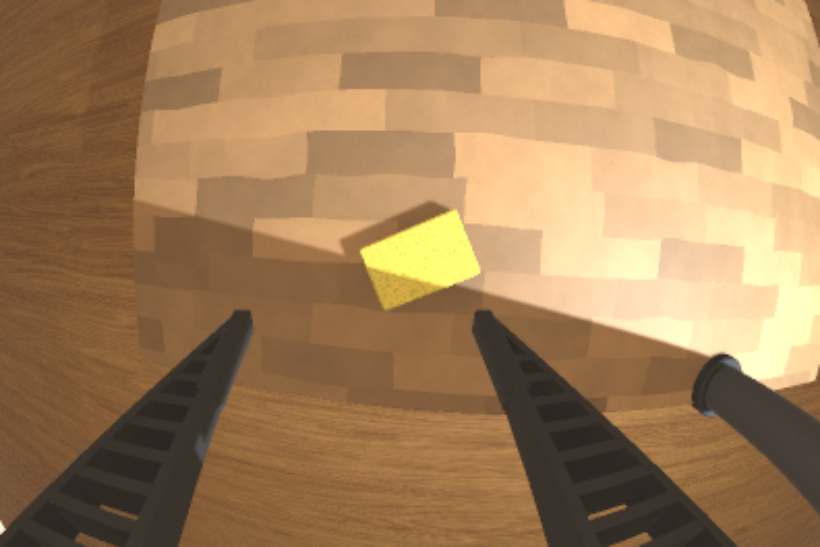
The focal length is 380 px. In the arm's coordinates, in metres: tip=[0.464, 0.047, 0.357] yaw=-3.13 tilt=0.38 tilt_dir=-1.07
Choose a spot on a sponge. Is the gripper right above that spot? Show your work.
Sponge: pixel (419, 260)
Where the gripper would land: (410, 253)
Error right in the image ≈ 0.010 m
Error up in the image ≈ -0.007 m
Image right, in the arm's axes = (cos(yaw), sin(yaw)) = (cos(-3.13), sin(-3.13)) = (-1.000, -0.012)
Image up, in the arm's axes = (-sin(yaw), cos(yaw)) = (0.012, -1.000)
Move = error right × image right + error up × image up = 0.010 × (-1.000, -0.012) + (-0.007) × (0.012, -1.000) = (-0.010, 0.007) m
Goal = tip + move = (0.464, 0.047) + (-0.010, 0.007) = (0.454, 0.054) m
Distance to move = √((-0.010)² + 0.007²) = 0.012 m
Lined up (within 0.02 m)? 0.012 < 0.02, so yes
